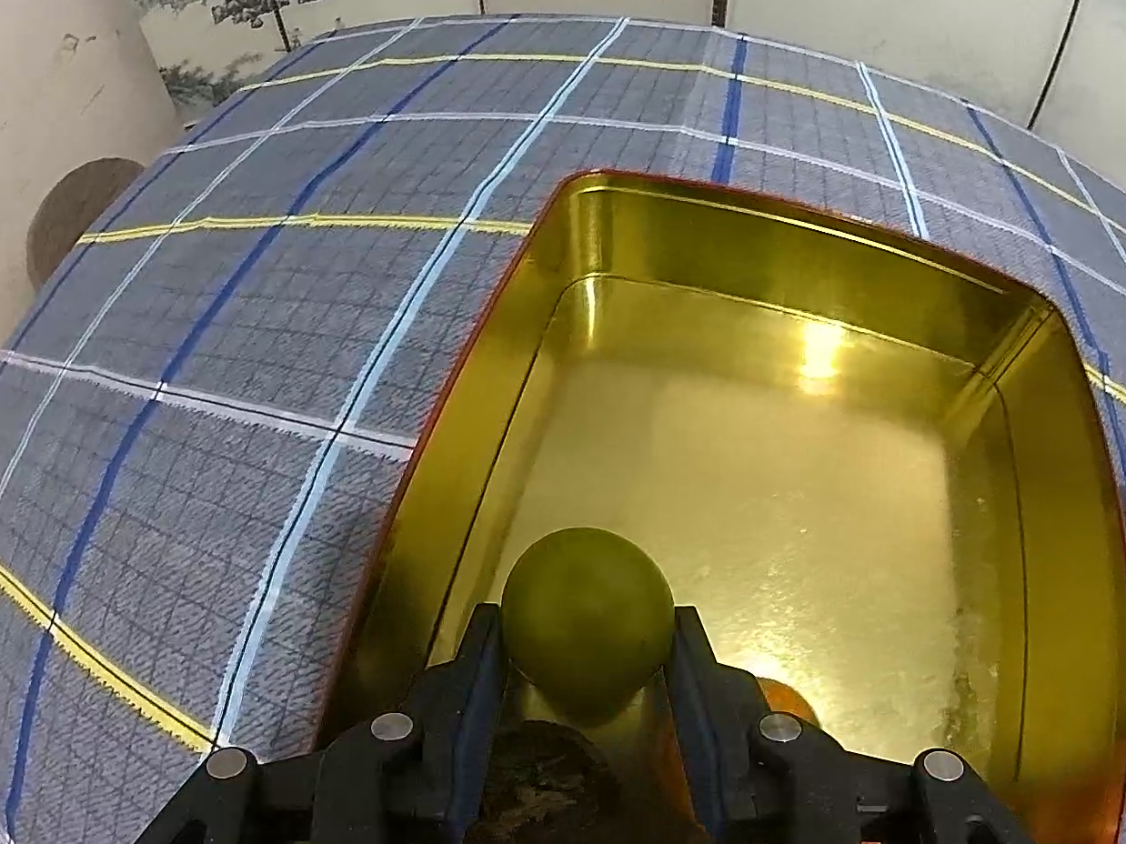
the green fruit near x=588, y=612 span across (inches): 1.4
